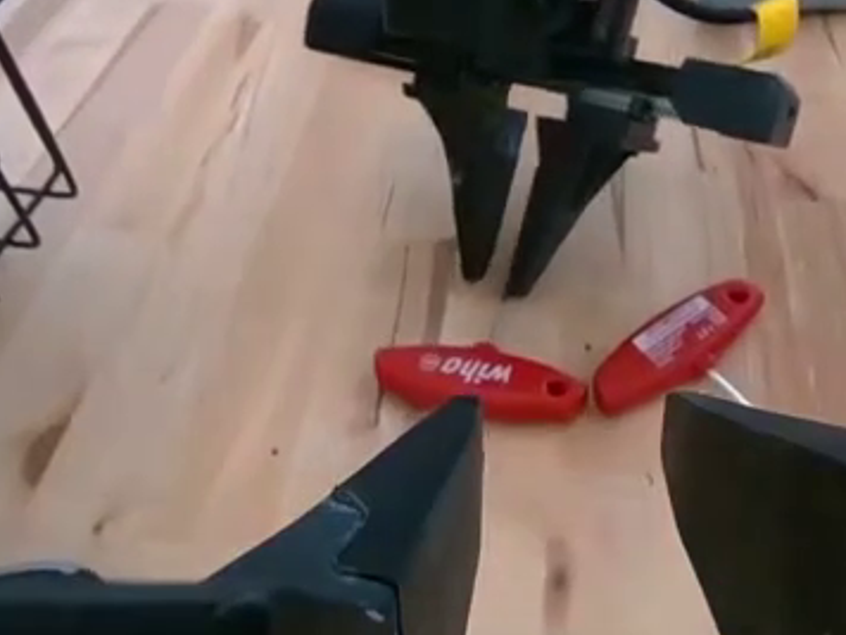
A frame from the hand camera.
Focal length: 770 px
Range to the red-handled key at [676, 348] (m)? The camera is 0.27 metres from the red-handled key at [676, 348].
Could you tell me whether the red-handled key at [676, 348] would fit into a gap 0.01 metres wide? Nope.
